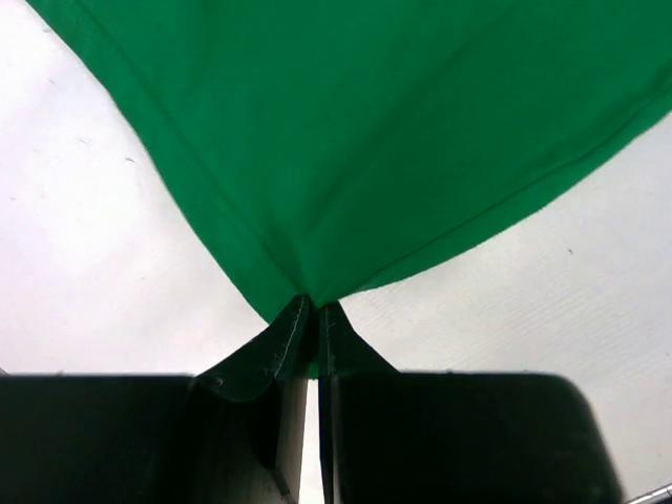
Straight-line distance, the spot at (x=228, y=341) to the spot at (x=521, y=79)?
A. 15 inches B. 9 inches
B

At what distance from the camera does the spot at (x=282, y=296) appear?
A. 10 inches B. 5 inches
A

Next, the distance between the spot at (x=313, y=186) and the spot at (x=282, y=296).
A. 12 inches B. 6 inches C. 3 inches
C

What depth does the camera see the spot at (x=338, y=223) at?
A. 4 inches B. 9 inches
B

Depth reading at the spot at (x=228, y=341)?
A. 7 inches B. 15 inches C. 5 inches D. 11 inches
D

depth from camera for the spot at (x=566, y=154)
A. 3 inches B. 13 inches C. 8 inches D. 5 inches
C

